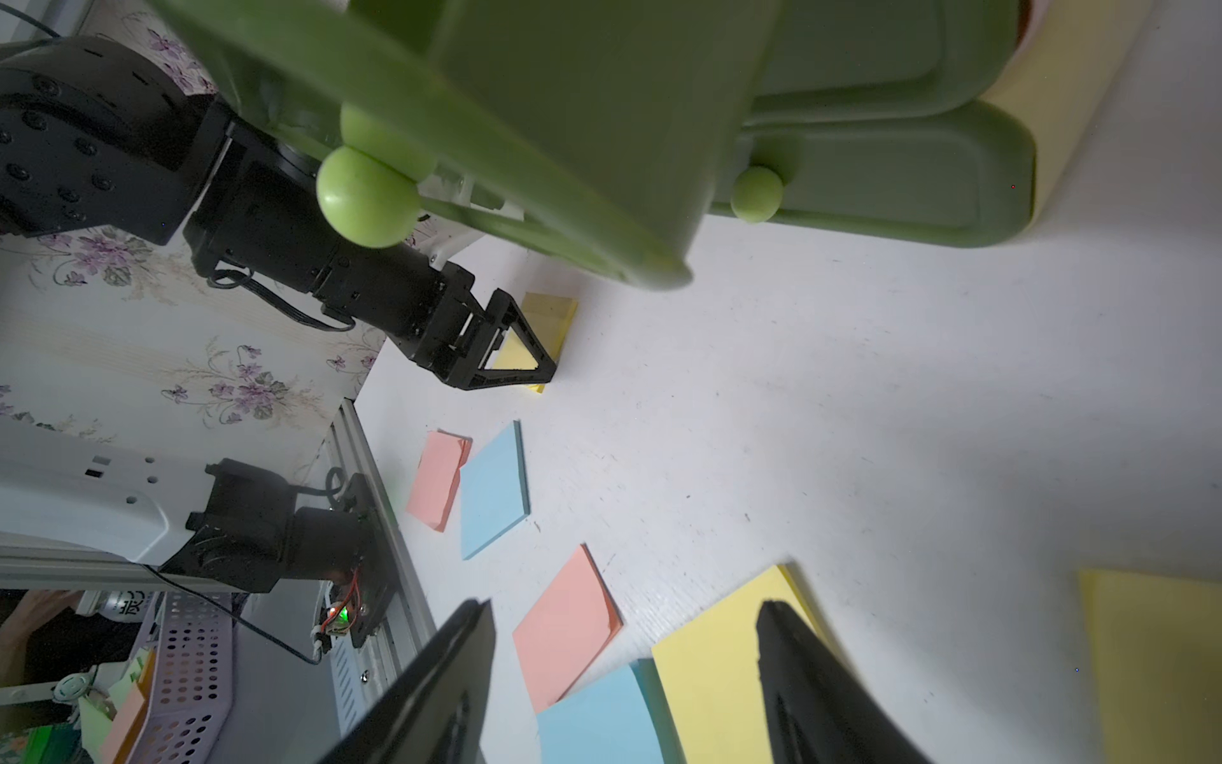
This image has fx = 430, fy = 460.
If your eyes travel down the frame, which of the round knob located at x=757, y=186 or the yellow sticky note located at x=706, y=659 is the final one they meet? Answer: the yellow sticky note
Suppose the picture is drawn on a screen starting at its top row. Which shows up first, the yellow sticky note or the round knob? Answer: the round knob
